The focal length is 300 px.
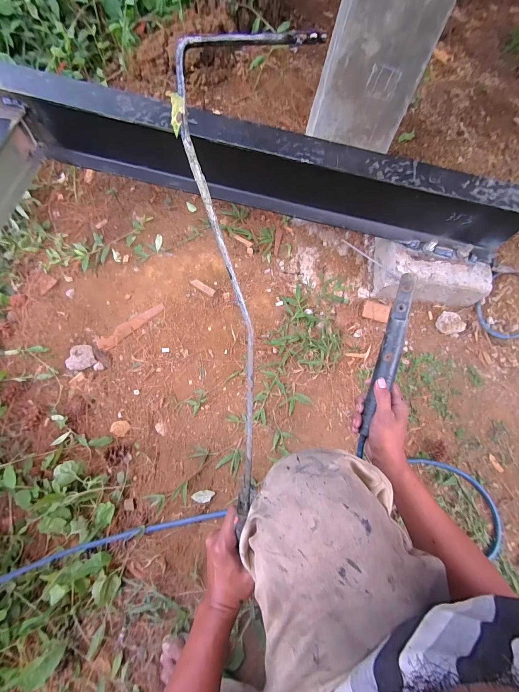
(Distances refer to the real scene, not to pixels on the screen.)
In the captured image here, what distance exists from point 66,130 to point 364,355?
35.18 inches

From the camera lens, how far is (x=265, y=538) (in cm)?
27.5

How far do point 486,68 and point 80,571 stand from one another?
1.970 m

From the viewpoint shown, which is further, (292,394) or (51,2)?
(51,2)

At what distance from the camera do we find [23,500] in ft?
2.267

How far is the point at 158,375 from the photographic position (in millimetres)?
774

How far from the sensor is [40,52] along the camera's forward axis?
3.507 ft

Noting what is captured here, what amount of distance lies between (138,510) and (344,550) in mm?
577

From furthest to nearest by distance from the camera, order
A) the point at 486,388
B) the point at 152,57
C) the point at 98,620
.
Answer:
the point at 152,57 > the point at 486,388 > the point at 98,620

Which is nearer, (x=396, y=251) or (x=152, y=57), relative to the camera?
(x=396, y=251)

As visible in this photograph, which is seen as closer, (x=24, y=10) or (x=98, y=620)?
(x=98, y=620)

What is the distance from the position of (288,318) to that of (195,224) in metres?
0.390

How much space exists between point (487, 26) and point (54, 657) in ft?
7.769

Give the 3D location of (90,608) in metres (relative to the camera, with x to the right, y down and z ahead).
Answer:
(-0.351, 0.544, 0.627)

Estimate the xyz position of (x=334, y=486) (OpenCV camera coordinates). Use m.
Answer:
(0.069, 0.129, 0.278)

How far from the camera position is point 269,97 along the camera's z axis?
1.010 m

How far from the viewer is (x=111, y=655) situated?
0.595 m

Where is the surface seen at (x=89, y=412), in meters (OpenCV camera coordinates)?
(-0.422, 0.163, 0.749)

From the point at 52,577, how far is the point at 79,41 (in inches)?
65.35

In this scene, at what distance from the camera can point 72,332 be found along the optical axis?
82.0 cm

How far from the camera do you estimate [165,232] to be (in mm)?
876

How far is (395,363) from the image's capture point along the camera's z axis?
0.506 m

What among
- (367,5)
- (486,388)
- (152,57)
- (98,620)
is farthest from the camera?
(152,57)
